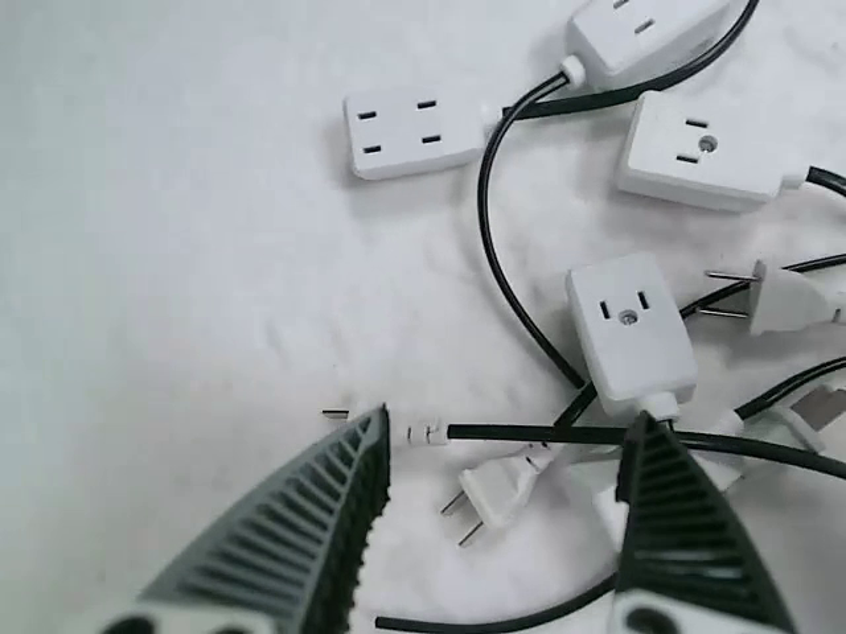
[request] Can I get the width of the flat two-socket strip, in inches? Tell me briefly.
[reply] Maybe 1.1 inches.
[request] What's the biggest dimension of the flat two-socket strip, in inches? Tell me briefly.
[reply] close to 1.9 inches
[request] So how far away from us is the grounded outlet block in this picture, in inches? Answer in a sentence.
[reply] The grounded outlet block sits about 7.0 inches away.
